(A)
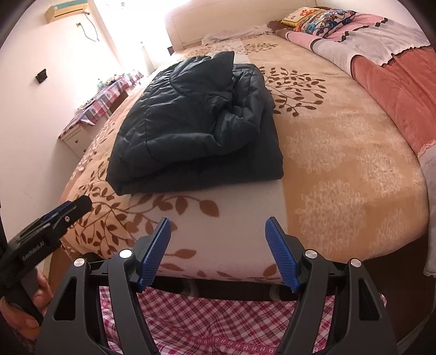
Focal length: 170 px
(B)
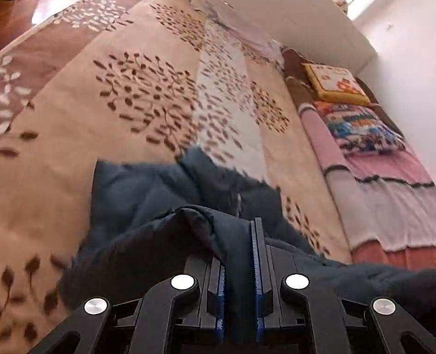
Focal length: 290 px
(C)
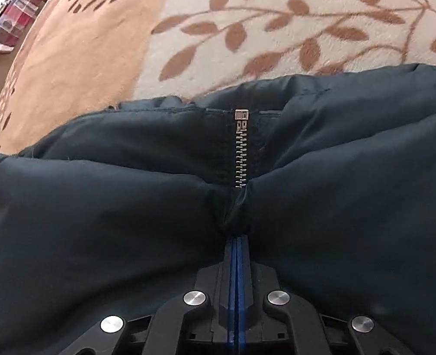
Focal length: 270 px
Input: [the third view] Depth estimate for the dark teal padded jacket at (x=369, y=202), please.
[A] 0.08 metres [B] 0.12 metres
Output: A
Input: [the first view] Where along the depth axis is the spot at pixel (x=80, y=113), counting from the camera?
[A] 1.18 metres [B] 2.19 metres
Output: A
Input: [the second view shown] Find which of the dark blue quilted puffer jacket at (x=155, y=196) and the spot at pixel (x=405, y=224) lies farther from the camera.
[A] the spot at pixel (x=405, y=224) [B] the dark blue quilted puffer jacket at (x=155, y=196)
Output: A
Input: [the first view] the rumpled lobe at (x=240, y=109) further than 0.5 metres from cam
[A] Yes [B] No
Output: B
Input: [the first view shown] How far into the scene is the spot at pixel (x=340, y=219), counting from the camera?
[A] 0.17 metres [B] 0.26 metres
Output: A
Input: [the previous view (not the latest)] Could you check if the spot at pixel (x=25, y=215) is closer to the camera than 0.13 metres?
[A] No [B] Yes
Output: A
